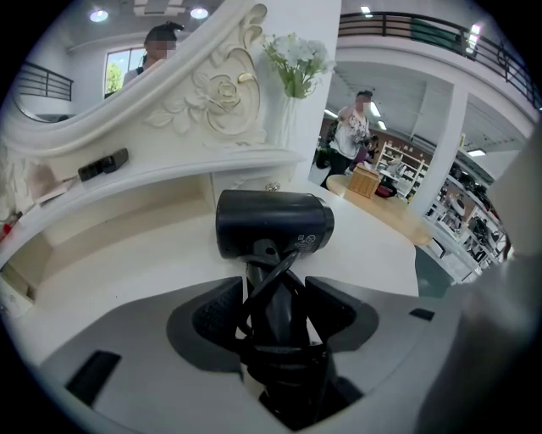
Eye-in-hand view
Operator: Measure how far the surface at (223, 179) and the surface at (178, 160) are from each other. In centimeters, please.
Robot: roughly 6.1 centimeters
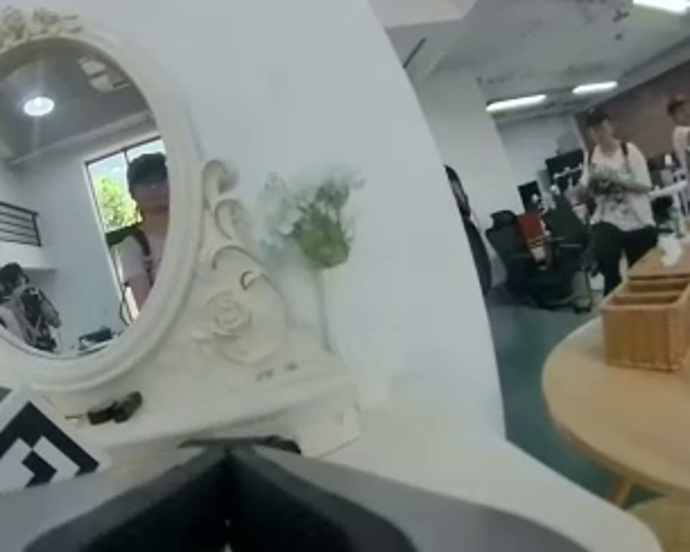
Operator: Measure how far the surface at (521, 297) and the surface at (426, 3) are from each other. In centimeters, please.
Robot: roughly 294.9 centimeters
